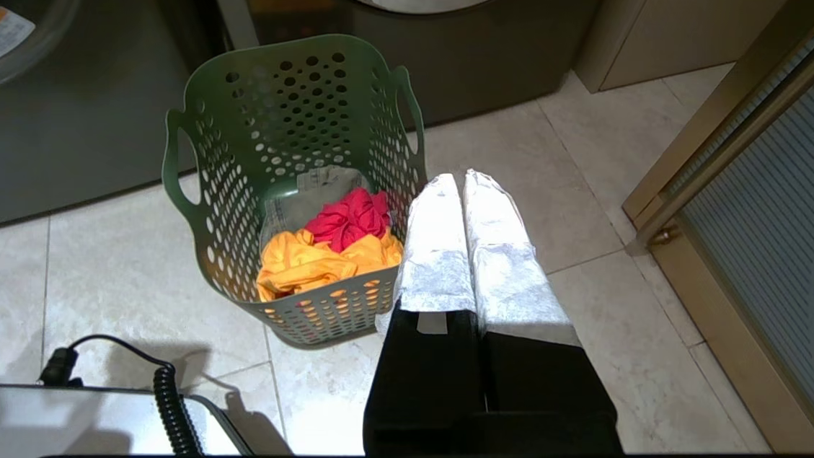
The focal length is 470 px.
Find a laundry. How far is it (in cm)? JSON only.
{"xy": [300, 261], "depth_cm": 67.6}
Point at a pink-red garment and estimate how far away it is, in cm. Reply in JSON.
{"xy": [354, 218], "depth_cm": 74.6}
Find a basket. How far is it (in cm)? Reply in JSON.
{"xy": [290, 102], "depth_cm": 78.0}
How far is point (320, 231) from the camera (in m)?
0.767
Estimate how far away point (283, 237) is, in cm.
70.1
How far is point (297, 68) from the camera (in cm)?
73.6
